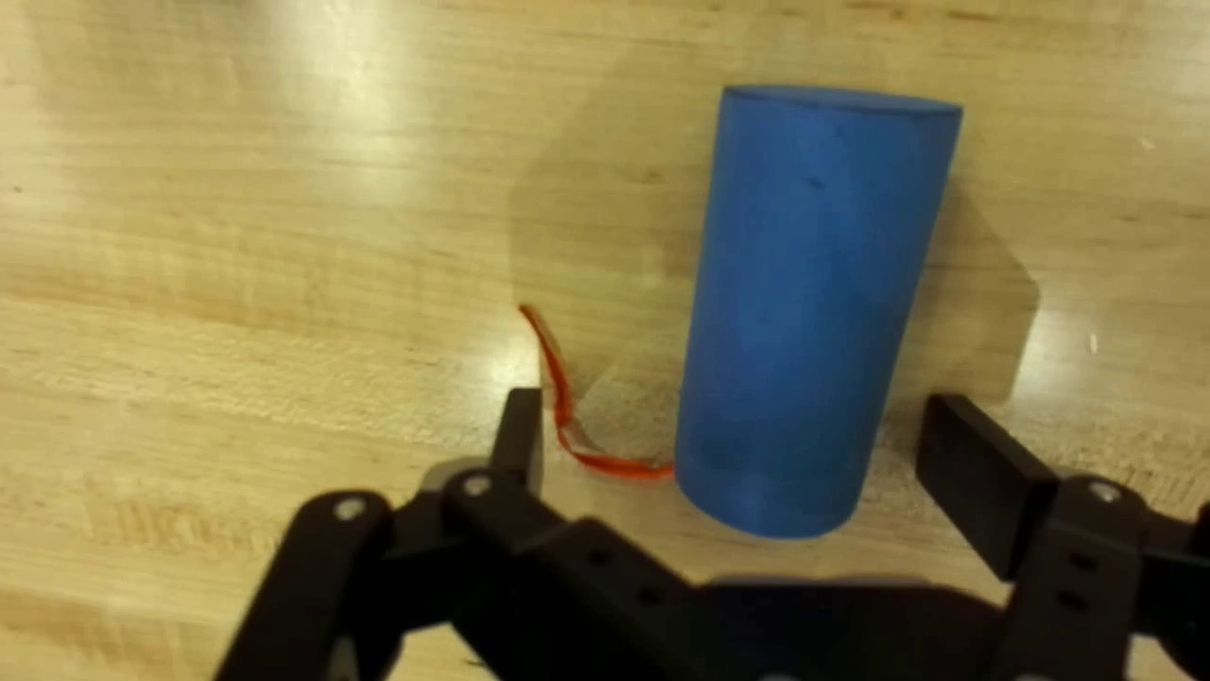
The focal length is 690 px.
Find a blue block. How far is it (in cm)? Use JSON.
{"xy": [829, 154], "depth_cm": 10.8}
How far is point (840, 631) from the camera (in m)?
0.086
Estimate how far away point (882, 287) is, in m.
0.117
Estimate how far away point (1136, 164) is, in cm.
13.6
